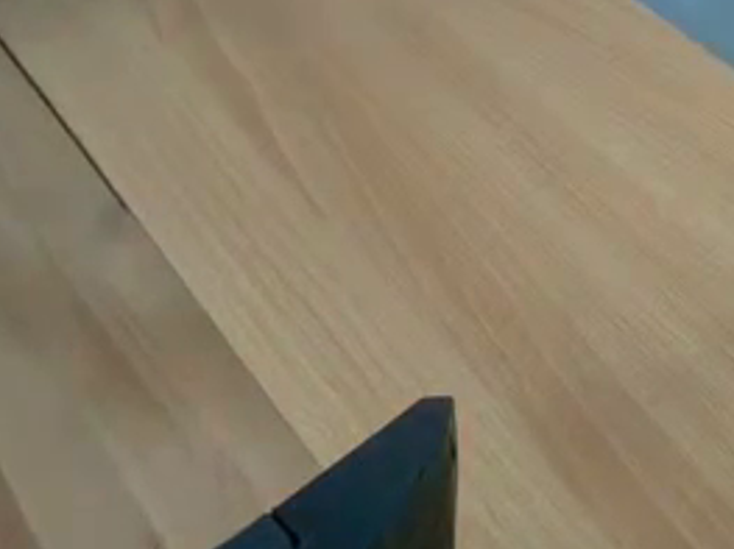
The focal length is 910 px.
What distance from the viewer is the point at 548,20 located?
1.117ft

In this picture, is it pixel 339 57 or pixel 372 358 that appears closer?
pixel 372 358

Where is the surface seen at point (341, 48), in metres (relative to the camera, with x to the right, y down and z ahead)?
(-0.008, -0.087, 0.354)

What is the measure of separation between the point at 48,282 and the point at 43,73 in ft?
0.54

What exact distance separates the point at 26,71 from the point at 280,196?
0.13 metres

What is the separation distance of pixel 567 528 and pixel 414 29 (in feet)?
0.67

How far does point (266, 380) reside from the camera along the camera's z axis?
0.28m

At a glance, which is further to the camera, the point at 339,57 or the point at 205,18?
the point at 205,18

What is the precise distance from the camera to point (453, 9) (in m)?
0.35

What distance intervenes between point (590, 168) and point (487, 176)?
0.04 m

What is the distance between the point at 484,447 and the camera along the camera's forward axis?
0.836ft

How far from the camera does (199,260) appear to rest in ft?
1.03

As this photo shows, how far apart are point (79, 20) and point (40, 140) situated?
7.86 inches

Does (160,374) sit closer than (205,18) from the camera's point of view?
No

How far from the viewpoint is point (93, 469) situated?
44.9cm

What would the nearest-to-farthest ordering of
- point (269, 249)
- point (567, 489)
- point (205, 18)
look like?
point (567, 489), point (269, 249), point (205, 18)

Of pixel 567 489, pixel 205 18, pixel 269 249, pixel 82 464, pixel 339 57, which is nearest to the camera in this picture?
pixel 567 489

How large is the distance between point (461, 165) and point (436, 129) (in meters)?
0.02

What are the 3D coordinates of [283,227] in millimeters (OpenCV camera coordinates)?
(-26, -16, 313)

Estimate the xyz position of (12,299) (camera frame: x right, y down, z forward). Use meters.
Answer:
(-0.181, 0.013, 0.515)

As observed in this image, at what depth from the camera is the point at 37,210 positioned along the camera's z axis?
1.793 feet

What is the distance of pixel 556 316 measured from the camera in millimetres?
272

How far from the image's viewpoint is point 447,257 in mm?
292
